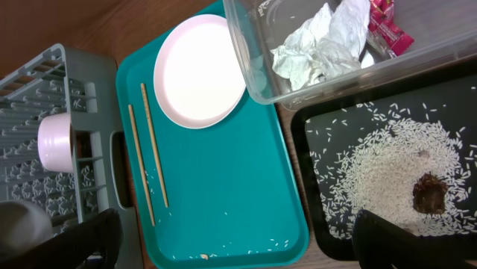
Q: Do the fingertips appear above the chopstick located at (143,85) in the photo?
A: No.
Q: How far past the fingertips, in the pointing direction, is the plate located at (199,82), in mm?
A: 336 millimetres.
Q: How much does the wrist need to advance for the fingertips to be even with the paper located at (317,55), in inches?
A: 9.3 inches.
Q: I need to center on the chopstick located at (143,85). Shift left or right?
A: Left.
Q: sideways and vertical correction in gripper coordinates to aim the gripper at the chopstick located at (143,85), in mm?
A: Left by 183 millimetres, down by 39 millimetres.
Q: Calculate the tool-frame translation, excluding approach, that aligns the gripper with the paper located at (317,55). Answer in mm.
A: Right by 97 millimetres, up by 35 millimetres.
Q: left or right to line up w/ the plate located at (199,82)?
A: Left.
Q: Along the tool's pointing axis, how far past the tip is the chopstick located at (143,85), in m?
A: 0.391 metres.
